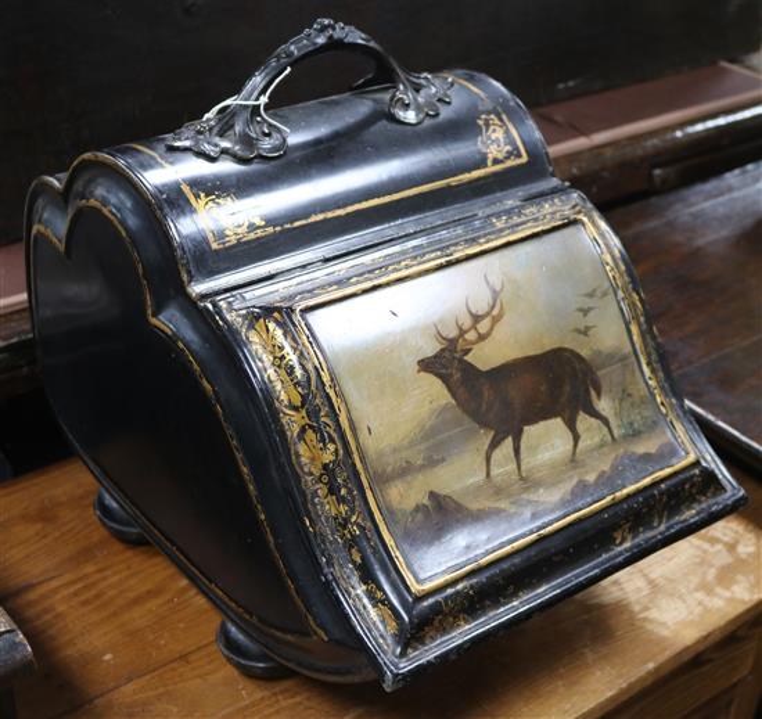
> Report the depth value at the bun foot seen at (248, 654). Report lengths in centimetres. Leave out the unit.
159
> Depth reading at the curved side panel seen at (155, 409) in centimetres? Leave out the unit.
152
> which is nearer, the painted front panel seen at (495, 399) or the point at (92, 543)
painted front panel seen at (495, 399)
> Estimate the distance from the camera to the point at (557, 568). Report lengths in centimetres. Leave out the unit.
151
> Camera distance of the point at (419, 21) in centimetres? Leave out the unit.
212
